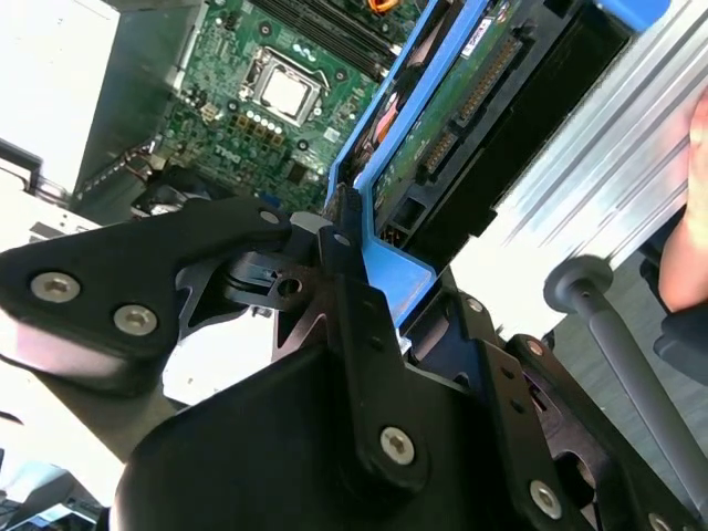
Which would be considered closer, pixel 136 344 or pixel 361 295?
pixel 136 344

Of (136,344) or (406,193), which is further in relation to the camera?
(406,193)

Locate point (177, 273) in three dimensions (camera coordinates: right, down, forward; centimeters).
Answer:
(-3.4, 0.2, 8.4)

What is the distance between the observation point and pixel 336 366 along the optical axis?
0.259 feet

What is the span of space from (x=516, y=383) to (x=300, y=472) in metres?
0.054

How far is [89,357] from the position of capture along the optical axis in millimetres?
63

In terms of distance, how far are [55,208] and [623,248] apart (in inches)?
22.16

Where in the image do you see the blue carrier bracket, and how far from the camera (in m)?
(388, 277), 0.134 m

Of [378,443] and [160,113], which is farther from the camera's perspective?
[160,113]

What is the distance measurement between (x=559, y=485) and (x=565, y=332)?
176.7cm

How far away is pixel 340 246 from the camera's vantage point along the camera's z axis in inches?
4.58

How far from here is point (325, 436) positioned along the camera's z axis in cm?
7.0

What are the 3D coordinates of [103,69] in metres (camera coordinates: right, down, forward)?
(-0.153, -0.119, 0.267)

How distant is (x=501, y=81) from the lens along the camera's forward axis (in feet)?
0.377

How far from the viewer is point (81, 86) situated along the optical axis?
10.70 inches

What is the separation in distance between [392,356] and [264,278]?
0.132 ft

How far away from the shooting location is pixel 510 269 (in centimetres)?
52.4

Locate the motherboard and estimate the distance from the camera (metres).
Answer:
(260, 106), 0.412 metres

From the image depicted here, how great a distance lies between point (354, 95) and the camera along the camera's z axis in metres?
0.406
